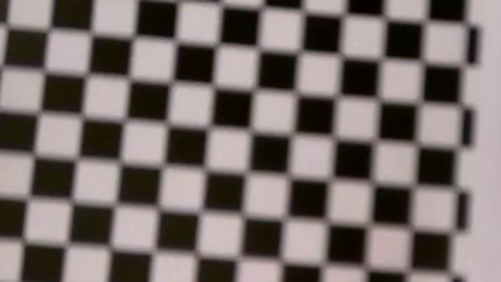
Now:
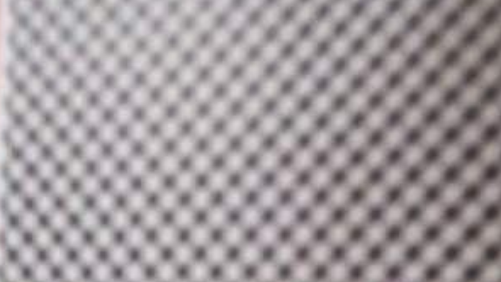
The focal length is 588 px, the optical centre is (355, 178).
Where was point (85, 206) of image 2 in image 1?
out of view
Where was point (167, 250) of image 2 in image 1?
out of view
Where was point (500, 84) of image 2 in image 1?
out of view
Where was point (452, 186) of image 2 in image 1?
out of view
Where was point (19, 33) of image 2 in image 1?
out of view
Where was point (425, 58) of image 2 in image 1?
out of view
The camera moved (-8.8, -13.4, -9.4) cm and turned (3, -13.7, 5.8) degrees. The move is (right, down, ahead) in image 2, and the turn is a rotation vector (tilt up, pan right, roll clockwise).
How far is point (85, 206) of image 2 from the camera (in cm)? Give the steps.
Same point in image 1: out of view, so can't triangulate
Estimated depth ≈ 24.3 cm
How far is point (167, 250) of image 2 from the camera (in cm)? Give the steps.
Same point in image 1: out of view, so can't triangulate
Estimated depth ≈ 23.4 cm
